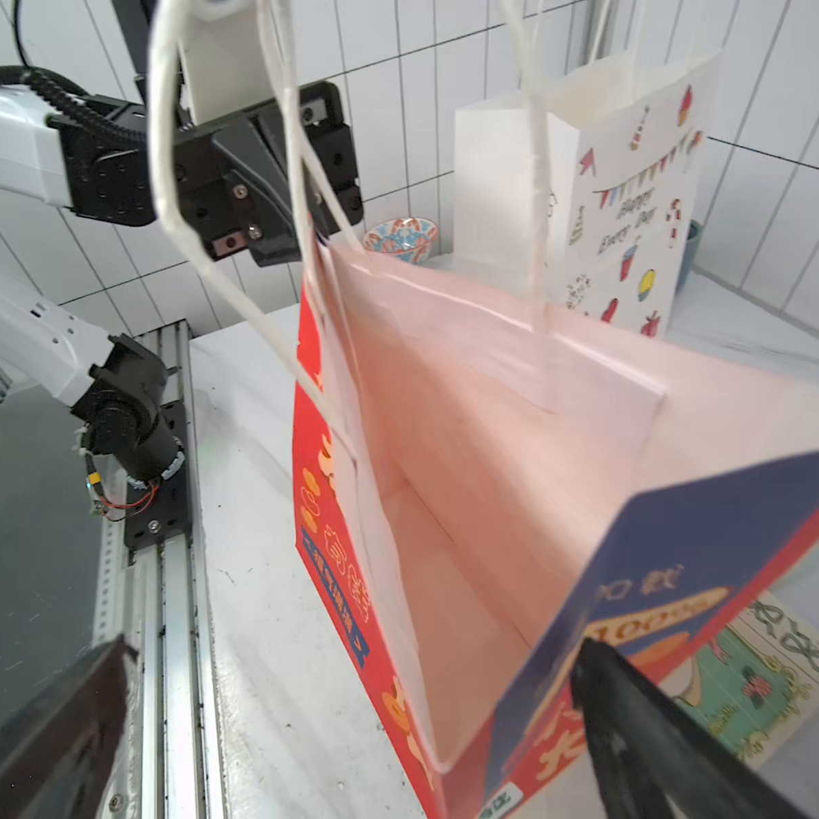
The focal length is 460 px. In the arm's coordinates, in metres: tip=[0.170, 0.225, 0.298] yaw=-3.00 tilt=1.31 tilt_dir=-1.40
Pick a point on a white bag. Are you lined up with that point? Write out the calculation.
White bag: at (625, 115)
Where the gripper would land if lowered vertically: below the picture
Gap right in the picture ≈ 0.201 m
Gap up in the picture ≈ 0.347 m
Picture right, in the arm's axes = (cos(yaw), sin(yaw)) = (cos(-3.00), sin(-3.00)) = (-0.990, -0.141)
Picture up, in the arm's axes = (-sin(yaw), cos(yaw)) = (0.141, -0.990)
Move = gap right × picture right + gap up × picture up = 0.201 × (-0.990, -0.141) + 0.347 × (0.141, -0.990) = (-0.150, -0.372) m
Goal = tip + move = (0.170, 0.225) + (-0.150, -0.372) = (0.020, -0.147) m
Length of the move = √((-0.150)² + (-0.372)²) = 0.401 m
Lined up (within 0.02 m)? 0.401 ≥ 0.02, so no
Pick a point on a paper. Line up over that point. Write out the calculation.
Paper: at (766, 672)
Where the gripper would land if lowered vertically: below the picture
Gap right in the picture ≈ 0.254 m
Gap up in the picture ≈ 0.086 m
Picture right, in the arm's axes = (cos(yaw), sin(yaw)) = (cos(-3.00), sin(-3.00)) = (-0.990, -0.141)
Picture up, in the arm's axes = (-sin(yaw), cos(yaw)) = (0.141, -0.990)
Move = gap right × picture right + gap up × picture up = 0.254 × (-0.990, -0.141) + 0.086 × (0.141, -0.990) = (-0.239, -0.121) m
Goal = tip + move = (0.170, 0.225) + (-0.239, -0.121) = (-0.069, 0.104) m
Length of the move = √((-0.239)² + (-0.121)²) = 0.268 m
Lined up already (within 0.02 m)? 0.268 ≥ 0.02, so no
